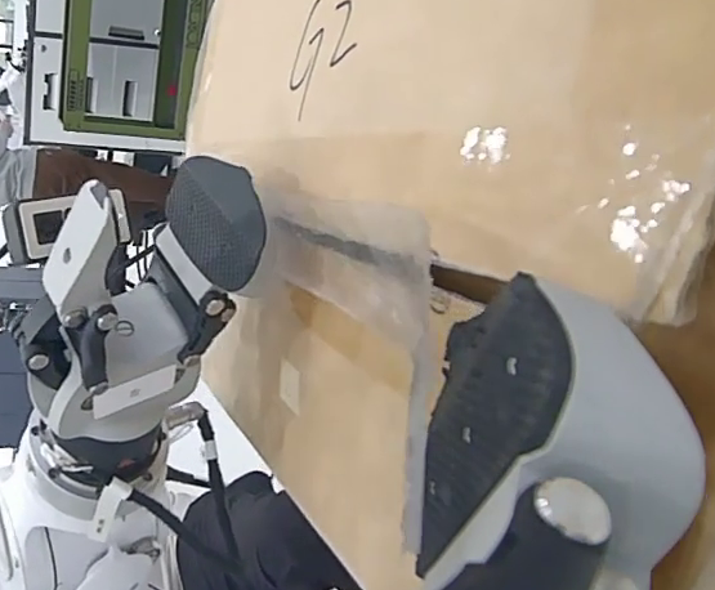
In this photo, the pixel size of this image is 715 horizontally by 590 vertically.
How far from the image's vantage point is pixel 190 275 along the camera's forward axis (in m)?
0.26

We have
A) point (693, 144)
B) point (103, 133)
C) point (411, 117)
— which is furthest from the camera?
point (103, 133)

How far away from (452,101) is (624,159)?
0.05 m

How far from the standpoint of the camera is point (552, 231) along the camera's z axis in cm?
13.0

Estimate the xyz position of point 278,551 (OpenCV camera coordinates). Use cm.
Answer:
(-11.2, 36.2, 87.6)

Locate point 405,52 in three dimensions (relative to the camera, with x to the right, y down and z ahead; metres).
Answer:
(0.012, -0.065, 0.175)

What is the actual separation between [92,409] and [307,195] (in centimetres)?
12.7

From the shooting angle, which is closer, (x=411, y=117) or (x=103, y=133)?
(x=411, y=117)

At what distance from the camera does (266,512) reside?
913 mm

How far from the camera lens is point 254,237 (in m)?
0.24

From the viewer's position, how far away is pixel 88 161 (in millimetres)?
2730

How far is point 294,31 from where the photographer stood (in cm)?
24.8

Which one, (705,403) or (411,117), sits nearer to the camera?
(705,403)

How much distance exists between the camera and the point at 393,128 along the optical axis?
178 mm

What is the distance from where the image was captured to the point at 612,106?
0.12 m

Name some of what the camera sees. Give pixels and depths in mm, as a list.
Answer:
- torn tape [361, 237]: 188 mm

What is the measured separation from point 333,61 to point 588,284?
130 millimetres

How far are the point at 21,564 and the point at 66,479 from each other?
0.07 metres
